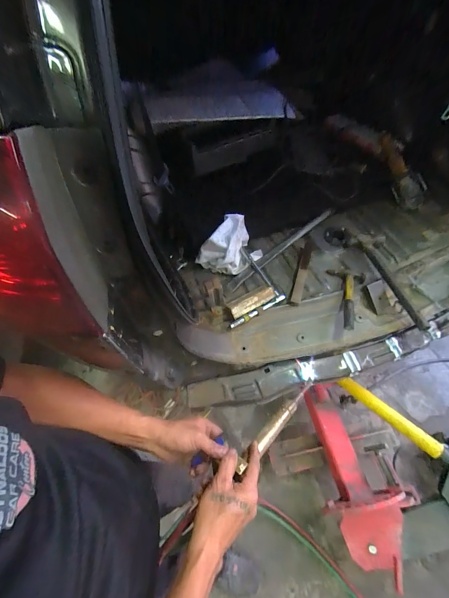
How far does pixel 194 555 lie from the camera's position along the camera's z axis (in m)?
0.308

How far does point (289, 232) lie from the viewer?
2.989 ft

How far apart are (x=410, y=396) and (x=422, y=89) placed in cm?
147.1

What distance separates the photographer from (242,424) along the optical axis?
3.808 ft

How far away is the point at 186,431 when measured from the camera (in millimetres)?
440

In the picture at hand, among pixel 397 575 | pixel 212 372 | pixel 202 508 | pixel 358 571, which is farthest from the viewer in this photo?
pixel 358 571

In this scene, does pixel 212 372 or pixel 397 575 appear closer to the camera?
pixel 212 372

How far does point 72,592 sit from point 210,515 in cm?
17.5

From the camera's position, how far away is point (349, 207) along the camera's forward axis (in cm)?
97.8

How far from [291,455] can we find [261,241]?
91.5 cm

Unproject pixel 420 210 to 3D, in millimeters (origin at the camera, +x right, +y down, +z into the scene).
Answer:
(733, -333, 947)

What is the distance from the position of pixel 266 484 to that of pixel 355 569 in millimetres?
382

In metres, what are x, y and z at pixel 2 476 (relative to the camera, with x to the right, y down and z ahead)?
(-0.182, 0.144, 0.203)

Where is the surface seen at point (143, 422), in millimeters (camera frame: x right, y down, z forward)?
(-138, 210, 428)

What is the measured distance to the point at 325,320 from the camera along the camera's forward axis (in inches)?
27.99

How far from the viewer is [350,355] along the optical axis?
0.689 m

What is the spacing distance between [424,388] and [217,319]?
4.189 ft

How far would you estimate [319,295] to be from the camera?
76.6 centimetres

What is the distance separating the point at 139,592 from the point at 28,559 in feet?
0.548

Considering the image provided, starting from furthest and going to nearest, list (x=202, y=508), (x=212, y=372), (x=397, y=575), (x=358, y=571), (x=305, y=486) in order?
(x=305, y=486), (x=358, y=571), (x=397, y=575), (x=212, y=372), (x=202, y=508)

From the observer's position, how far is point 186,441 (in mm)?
429

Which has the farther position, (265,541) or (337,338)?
(265,541)

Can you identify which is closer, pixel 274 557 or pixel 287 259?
pixel 287 259
